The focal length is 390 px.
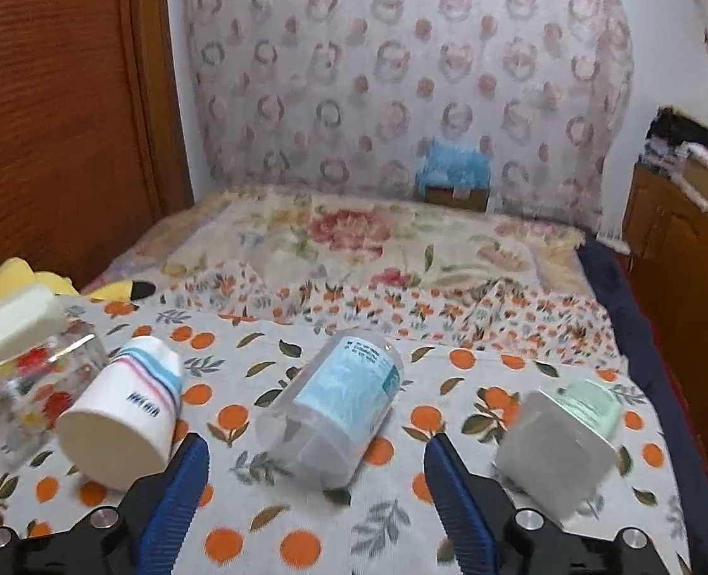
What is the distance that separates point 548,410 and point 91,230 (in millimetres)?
1201

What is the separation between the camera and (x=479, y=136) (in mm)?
1827

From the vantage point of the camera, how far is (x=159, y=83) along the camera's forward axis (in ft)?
5.348

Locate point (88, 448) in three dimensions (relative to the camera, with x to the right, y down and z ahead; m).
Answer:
(-0.146, 0.085, 0.166)

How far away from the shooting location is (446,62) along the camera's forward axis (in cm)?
167.5

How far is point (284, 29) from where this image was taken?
1708mm

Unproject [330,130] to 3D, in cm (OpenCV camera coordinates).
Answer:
(-11.1, -84.8, 197.3)

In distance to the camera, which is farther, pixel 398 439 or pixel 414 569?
pixel 398 439

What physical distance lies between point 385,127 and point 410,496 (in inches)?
77.59

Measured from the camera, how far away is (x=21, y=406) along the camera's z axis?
18.4 cm

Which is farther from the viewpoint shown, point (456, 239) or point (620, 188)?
point (620, 188)

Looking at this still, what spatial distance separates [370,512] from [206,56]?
234.6 cm

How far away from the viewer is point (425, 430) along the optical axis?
9.27 inches

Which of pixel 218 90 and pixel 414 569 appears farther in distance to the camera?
pixel 218 90

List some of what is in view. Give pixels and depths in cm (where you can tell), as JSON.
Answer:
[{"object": "glass", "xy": [46, 385]}, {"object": "paper cup", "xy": [126, 419], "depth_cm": 16.3}, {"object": "plastic cup", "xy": [334, 407], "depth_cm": 18.5}, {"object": "floral cover", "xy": [349, 244], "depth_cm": 110.0}]

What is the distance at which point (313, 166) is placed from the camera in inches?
82.48

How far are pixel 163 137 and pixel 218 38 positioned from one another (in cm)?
86.4

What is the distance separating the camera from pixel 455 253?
3.478 feet
